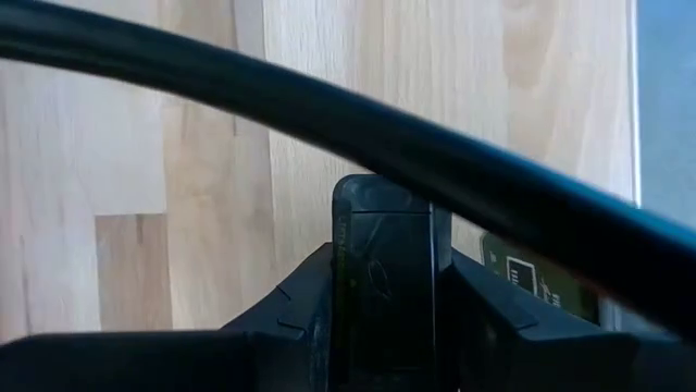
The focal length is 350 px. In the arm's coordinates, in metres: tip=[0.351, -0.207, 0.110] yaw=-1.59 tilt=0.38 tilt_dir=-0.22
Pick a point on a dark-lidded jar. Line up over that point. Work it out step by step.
Dark-lidded jar: at (383, 271)
Going straight down, the gripper lands at: (389, 257)
Offset right in the image ≈ -0.006 m
Offset up in the image ≈ 0.001 m
Image right, in the arm's axes = (cos(yaw), sin(yaw)) = (cos(-1.59), sin(-1.59)) = (-0.019, -1.000)
Image up, in the arm's axes = (-sin(yaw), cos(yaw)) = (1.000, -0.019)
Move = offset right · image right + offset up · image up = -0.006 · (-0.019, -1.000) + 0.001 · (1.000, -0.019) = (0.001, 0.006) m
New position = tip + move = (0.351, -0.207) + (0.001, 0.006) = (0.352, -0.201) m
Distance to move = √(0.001² + 0.006²) = 0.006 m
Lined up before moving (within 0.02 m)? 0.006 < 0.02, so yes
